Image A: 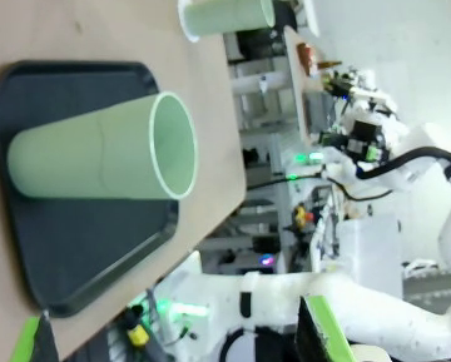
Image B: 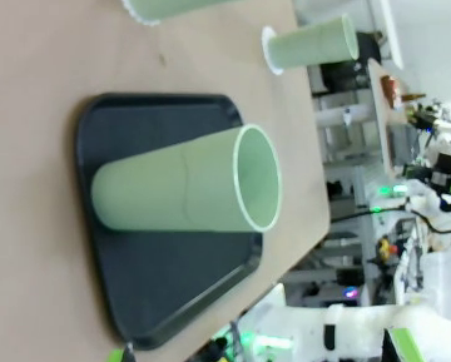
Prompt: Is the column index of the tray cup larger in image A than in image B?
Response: no

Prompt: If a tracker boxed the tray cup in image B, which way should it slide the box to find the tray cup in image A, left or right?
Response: left

